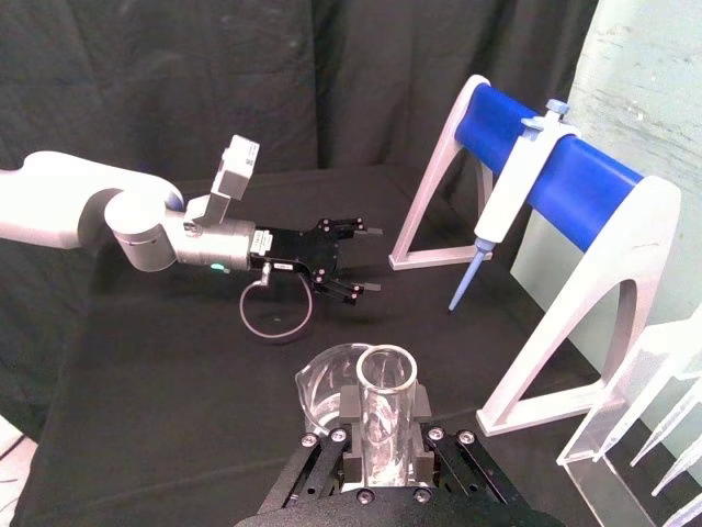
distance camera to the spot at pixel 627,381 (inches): 13
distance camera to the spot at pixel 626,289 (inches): 14
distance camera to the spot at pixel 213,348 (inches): 20
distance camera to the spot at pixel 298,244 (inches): 19
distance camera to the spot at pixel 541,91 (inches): 32
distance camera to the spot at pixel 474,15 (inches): 30
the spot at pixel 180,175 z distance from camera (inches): 34
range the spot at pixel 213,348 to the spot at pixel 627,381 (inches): 17
